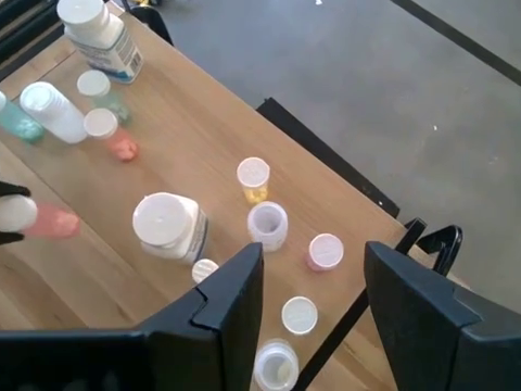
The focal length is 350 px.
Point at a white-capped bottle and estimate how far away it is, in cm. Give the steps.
Pixel: (48, 106)
Opposite edges: (44, 125), (67, 99)
Apparent size = sqrt((67 - 44)^2 + (125 - 99)^2) = 35 px
True size: about 3.2 cm
Distance = focal length * true size / apparent size = 350 * 3.2 / 35 = 32.0 cm
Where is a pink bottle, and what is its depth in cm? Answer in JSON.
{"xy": [101, 125], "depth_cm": 29.9}
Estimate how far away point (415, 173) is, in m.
1.459
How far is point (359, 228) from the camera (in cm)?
34.0
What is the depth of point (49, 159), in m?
0.353
